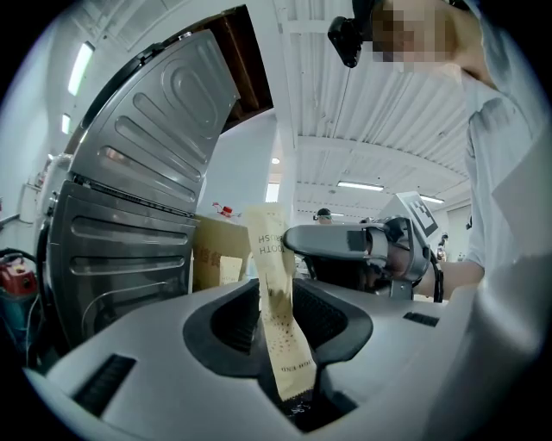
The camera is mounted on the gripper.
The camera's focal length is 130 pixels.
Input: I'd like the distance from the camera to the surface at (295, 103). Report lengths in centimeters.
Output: Roughly 139.8 centimetres.
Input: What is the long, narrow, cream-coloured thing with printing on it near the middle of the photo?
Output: It is a paper packet with printing that appears to label it as a toothbrush.
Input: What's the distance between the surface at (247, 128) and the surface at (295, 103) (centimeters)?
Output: Roughly 74.2 centimetres.
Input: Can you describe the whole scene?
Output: A wide fisheye view shows a gripper holding a slim printed packet in a bright indoor workspace. Grey ribbed panels stand on the left, and a person in a light-coloured top is on the right. Overhead there is a white ribbed ceiling with strip lights.
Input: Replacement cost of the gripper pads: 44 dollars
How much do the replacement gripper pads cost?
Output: The replacement gripper pads cost 44 dollars.
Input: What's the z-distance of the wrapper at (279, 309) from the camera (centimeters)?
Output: Roughly 11.6 centimetres.
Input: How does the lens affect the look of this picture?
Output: The fisheye lens bends straight lines and leaves dark, rounded corners around the picture.
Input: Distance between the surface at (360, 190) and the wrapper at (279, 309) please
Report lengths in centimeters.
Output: Roughly 451.0 centimetres.
